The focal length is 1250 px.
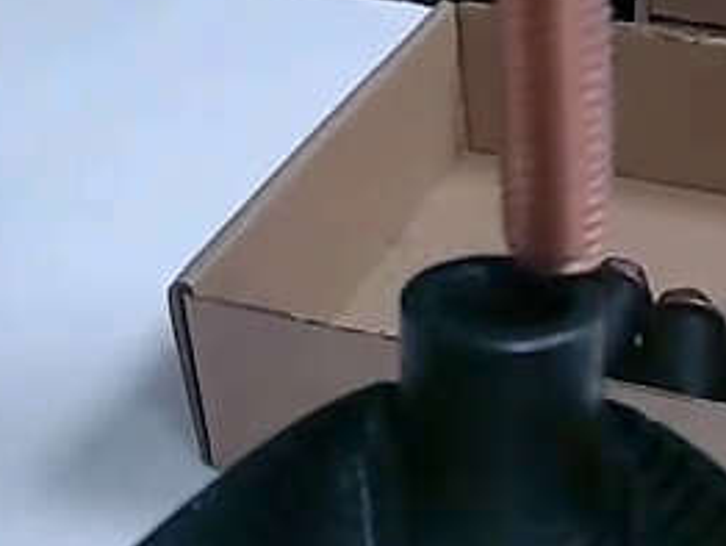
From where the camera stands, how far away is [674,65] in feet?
1.16

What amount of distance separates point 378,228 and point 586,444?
0.734 ft

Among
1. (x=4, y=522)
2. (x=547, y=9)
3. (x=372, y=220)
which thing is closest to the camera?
(x=547, y=9)

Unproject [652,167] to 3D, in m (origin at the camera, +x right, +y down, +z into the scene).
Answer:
(0.088, -0.032, 0.374)

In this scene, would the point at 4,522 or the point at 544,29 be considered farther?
the point at 4,522

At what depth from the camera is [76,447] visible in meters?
0.30

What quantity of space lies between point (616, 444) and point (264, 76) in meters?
0.35

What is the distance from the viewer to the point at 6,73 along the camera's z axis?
472 mm

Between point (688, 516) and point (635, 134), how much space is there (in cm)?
27.4

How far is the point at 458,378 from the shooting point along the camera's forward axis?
4.67 inches

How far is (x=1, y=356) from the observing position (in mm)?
334

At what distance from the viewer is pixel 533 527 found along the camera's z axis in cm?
12.5

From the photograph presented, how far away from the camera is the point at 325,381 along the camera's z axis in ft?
0.87

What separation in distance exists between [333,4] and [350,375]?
0.28m

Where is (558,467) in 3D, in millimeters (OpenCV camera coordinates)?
(19, 19, 123)

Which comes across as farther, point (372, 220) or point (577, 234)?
point (372, 220)

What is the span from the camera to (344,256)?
1.084 ft

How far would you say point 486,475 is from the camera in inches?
4.81

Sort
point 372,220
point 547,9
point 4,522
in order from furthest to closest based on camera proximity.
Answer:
point 372,220, point 4,522, point 547,9

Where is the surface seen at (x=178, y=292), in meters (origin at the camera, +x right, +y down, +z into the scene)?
(-0.038, 0.004, 0.268)

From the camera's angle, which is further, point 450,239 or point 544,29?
point 450,239

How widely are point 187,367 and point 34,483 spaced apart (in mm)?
46

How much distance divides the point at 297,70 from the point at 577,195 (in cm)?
35.6
